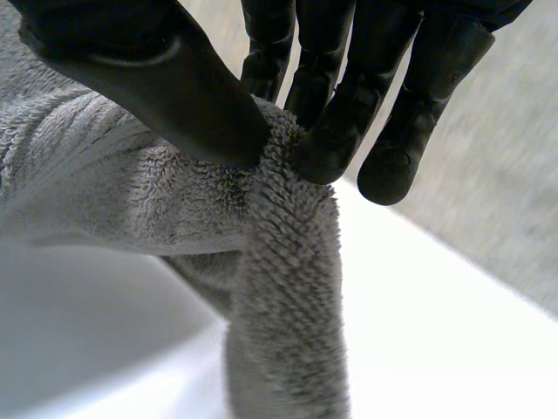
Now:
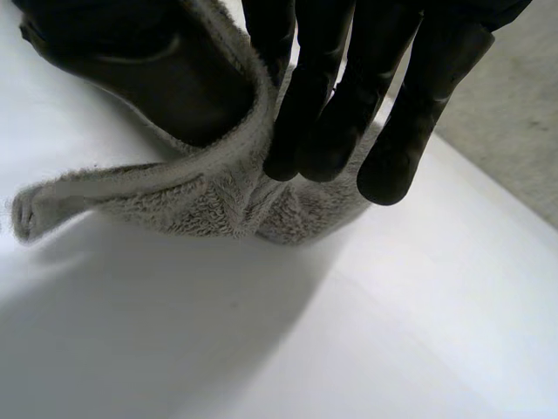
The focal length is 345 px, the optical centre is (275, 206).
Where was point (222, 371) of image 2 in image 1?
out of view
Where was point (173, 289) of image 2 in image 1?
out of view
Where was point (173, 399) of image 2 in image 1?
out of view
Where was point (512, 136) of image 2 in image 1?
[513, 242]
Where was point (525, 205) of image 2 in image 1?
[544, 312]
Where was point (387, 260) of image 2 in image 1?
out of view
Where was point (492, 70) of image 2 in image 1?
[479, 180]
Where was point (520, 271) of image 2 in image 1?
out of view
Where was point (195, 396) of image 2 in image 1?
out of view
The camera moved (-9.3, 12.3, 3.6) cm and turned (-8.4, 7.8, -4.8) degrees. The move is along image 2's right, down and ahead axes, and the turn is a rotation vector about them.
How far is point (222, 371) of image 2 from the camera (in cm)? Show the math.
Match in image 1: out of view, so can't triangulate
Depth by eye ≈ 11.9 cm
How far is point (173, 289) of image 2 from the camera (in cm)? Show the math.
Match in image 1: out of view, so can't triangulate
Depth by eye ≈ 13.1 cm
